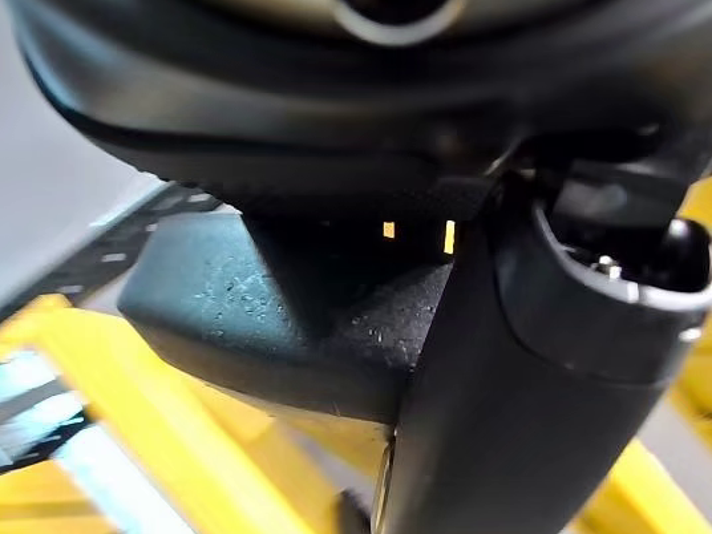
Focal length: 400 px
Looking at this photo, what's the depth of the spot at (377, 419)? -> around 77 mm
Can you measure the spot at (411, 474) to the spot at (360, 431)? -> around 15 mm
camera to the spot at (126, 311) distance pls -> around 99 mm
